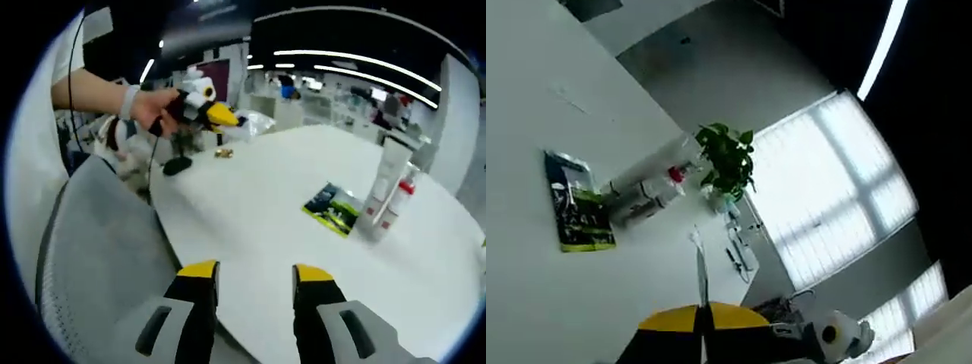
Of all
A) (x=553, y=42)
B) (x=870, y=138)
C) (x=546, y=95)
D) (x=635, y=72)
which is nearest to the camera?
(x=546, y=95)

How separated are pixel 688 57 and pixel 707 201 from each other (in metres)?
2.507

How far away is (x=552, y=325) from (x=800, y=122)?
112.81 inches

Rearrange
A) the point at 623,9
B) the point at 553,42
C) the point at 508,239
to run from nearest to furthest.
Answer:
the point at 508,239 → the point at 553,42 → the point at 623,9

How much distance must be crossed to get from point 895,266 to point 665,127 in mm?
2690

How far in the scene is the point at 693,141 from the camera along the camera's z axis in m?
0.369

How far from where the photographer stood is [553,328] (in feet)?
0.525

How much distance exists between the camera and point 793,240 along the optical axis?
8.161 ft

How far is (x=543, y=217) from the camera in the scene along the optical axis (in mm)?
227

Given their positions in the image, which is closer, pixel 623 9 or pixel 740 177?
pixel 740 177

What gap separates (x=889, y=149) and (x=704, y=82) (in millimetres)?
2394

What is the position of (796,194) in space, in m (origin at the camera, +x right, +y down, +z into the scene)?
(0.716, 0.132, 2.575)

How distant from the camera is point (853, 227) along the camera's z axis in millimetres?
2399

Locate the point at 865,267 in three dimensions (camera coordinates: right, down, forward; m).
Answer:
(1.490, 0.887, 2.259)

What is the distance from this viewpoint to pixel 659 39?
3104 mm

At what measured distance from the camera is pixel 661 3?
220.1 cm

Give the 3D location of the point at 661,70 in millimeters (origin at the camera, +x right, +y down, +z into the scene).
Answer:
(-862, -1514, 3011)

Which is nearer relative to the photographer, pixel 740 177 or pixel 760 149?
pixel 740 177

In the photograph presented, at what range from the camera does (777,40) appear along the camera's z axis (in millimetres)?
2902

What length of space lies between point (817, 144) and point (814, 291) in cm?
159.1

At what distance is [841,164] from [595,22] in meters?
3.105

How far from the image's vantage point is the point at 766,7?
2934 mm
